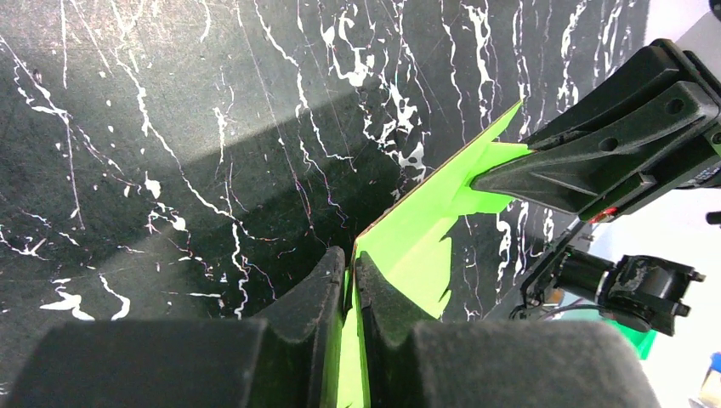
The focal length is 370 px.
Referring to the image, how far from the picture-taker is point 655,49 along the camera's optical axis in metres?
0.20

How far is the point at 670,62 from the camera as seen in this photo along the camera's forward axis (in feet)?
0.64

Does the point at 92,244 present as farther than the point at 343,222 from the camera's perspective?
No

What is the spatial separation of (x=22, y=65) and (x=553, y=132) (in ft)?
0.87

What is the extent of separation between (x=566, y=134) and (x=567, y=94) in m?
0.24

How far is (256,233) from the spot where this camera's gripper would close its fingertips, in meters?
0.08

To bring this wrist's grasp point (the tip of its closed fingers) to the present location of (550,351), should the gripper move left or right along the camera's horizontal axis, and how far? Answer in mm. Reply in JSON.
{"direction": "right", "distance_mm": 19}

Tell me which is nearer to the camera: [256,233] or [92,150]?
[92,150]

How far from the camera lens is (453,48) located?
0.907 ft

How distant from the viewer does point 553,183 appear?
248 millimetres

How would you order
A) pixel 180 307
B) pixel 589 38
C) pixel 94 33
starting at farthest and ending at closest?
1. pixel 589 38
2. pixel 180 307
3. pixel 94 33

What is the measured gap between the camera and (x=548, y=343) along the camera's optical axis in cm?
3.2

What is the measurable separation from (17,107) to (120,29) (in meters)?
0.05

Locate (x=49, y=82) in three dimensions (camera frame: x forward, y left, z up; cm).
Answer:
(13.8, 11.6, 4.8)

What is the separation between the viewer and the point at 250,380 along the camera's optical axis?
0.03m

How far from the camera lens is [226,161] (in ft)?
0.62

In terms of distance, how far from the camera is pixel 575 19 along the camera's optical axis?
384 mm

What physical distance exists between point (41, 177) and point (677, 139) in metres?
0.30

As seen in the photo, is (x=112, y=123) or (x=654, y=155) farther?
(x=654, y=155)

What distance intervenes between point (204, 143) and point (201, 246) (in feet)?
0.18

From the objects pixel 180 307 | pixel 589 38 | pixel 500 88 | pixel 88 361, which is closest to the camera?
pixel 88 361

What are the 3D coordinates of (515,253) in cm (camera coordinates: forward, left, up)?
(44.1, -19.4, -5.5)

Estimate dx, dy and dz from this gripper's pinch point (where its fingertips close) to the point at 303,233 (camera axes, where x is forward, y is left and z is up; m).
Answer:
(0.084, 0.029, 0.001)

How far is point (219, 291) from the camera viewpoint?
207 millimetres

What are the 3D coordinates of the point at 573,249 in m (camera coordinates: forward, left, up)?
(0.528, -0.317, -0.061)

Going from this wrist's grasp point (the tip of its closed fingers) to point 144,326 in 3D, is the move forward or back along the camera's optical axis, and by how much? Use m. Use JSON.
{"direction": "back", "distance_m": 0.117}

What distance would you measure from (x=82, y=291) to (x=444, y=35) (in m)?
0.27
